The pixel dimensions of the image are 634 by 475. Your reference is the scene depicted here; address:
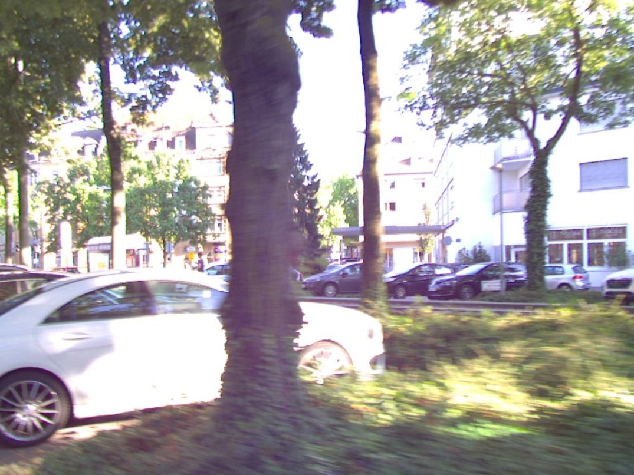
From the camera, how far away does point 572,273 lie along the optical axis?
2594cm

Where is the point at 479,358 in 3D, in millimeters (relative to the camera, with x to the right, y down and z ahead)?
(1806, 1310, 6500)

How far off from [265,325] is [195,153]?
74.6m

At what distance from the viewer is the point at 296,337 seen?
18.5 ft

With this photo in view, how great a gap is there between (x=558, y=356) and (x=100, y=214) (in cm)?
6550

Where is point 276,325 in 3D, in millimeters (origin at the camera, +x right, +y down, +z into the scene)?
(-390, 822, 5583)

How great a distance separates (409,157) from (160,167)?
31.6m

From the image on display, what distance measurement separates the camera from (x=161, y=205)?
65.0 metres

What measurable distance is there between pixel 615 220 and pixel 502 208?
15738mm

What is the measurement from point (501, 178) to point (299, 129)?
15539mm

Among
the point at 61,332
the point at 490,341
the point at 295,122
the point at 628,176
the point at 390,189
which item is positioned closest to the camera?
the point at 295,122

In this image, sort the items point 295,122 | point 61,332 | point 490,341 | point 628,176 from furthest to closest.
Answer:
point 628,176
point 490,341
point 61,332
point 295,122

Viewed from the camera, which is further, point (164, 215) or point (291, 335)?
point (164, 215)

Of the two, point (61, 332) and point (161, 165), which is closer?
point (61, 332)

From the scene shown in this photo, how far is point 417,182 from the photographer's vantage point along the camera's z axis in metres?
74.7

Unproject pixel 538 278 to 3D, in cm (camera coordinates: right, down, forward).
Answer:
(694, 127, 1861)

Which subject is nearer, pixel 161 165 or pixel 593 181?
pixel 593 181

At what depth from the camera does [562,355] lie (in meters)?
5.10

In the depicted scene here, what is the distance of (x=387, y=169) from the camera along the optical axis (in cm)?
7508

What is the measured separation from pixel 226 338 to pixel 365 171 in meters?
70.7

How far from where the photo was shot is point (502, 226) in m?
18.0

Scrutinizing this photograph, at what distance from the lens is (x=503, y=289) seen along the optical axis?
17895mm

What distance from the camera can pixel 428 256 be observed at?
2907 inches
